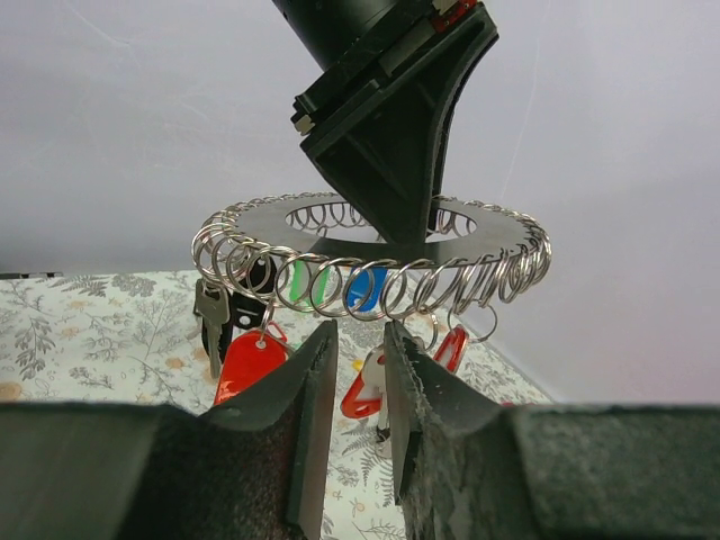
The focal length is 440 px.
Query: Tell me whether the green tag at (298, 285) is left or right of the end effector.
A: left B: right
Result: A
Query: Measured only along the gripper's pointing direction, how far away from the fingertips is the blue tag at (363, 287)?
Result: 6 millimeters
Query: If I'm looking through this camera, how far away is the green tag at (298, 285)?
A: 270 millimeters B: 146 millimeters
Result: B
